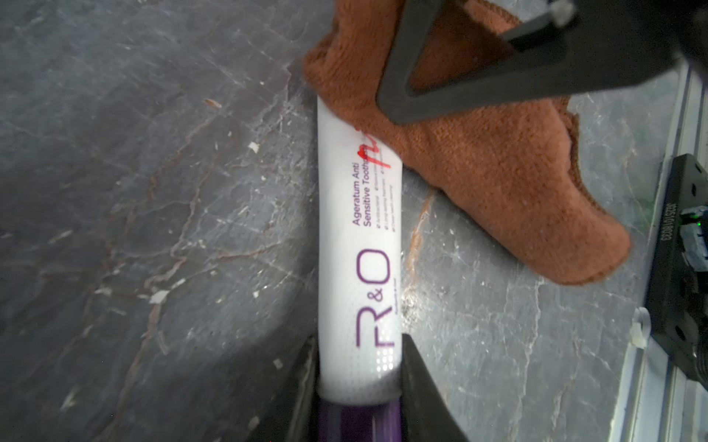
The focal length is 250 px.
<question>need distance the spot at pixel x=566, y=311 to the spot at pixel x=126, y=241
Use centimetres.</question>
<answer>22.3cm</answer>
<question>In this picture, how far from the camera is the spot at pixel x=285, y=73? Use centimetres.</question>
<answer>12.5cm</answer>
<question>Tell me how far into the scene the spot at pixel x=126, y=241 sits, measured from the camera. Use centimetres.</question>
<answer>8.7cm</answer>
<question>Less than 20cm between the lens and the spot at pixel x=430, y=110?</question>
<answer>yes</answer>
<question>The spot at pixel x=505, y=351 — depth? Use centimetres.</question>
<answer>12.9cm</answer>
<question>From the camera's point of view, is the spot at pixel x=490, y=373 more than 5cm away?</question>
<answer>yes</answer>
